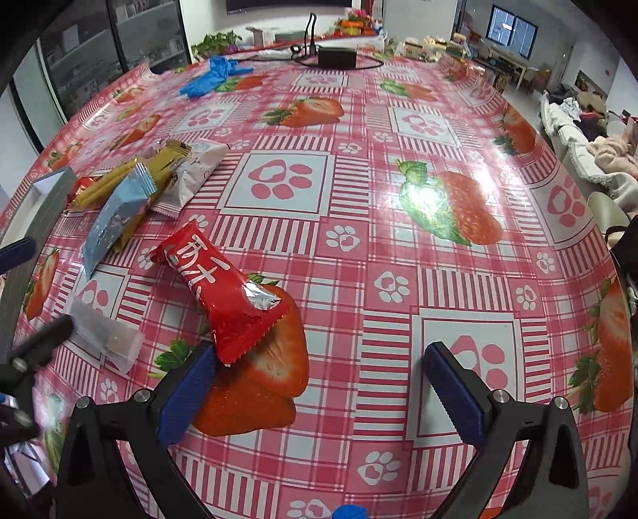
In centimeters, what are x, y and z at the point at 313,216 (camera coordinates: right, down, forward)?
(-0.5, -3.4, 14.6)

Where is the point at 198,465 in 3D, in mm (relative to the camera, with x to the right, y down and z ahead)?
(-59, 92, 80)

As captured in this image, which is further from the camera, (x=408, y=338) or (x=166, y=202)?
(x=166, y=202)

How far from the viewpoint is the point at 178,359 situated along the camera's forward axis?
0.105m

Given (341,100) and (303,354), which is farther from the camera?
(341,100)

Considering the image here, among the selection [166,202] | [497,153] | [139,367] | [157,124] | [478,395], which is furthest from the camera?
[157,124]

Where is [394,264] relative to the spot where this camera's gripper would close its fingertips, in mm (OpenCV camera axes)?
(38, -41, 2)

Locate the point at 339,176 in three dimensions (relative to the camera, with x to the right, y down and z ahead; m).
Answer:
(0.012, -0.067, 0.163)

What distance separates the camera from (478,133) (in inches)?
8.05

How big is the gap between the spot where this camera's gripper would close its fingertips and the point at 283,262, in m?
0.048

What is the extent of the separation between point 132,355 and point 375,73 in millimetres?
459

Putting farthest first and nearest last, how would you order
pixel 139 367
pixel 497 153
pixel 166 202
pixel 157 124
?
pixel 157 124 → pixel 497 153 → pixel 166 202 → pixel 139 367

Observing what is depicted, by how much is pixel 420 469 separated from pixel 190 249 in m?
0.157

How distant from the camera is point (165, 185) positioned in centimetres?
14.5

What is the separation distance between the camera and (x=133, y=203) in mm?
120

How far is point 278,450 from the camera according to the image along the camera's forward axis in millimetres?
88

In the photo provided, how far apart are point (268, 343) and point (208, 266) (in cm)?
4.7

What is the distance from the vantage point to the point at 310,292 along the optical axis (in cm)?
12.4

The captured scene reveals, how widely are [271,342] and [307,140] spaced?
0.162 metres

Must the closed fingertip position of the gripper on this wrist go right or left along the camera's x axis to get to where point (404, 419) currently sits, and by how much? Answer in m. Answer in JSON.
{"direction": "right", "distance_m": 0.037}

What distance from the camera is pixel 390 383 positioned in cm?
10.2

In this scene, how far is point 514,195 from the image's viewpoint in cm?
15.8

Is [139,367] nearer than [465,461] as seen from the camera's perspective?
No

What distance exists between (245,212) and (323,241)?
0.054 metres

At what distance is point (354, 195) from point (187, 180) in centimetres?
11.6

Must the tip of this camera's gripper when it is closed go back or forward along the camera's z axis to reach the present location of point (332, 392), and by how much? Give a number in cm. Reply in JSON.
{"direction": "back", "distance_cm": 2.8}

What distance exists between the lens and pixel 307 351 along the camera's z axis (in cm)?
11.0
